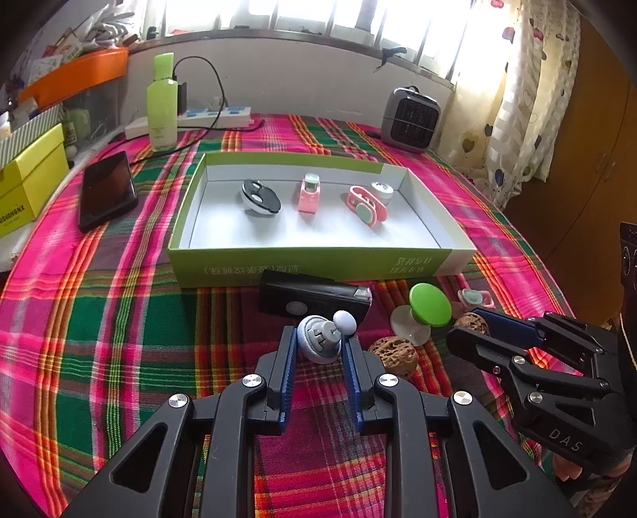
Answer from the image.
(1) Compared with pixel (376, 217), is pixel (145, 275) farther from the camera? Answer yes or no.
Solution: no
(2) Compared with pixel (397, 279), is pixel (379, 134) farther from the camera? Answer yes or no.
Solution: yes
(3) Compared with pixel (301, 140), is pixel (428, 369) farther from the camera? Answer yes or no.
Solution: no
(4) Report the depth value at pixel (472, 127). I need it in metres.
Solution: 0.557
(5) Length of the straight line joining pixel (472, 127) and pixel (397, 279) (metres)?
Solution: 0.718
